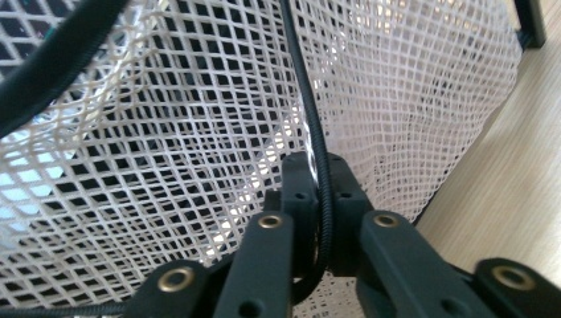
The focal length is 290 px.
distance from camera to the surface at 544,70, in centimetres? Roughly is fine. roughly 22 cm
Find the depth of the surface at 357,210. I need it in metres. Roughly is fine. roughly 0.08 m
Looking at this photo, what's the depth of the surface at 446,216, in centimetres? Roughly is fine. roughly 22 cm
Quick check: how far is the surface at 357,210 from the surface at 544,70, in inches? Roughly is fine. roughly 10 in
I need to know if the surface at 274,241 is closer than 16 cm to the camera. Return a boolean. true
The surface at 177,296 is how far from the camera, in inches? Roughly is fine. roughly 2 in
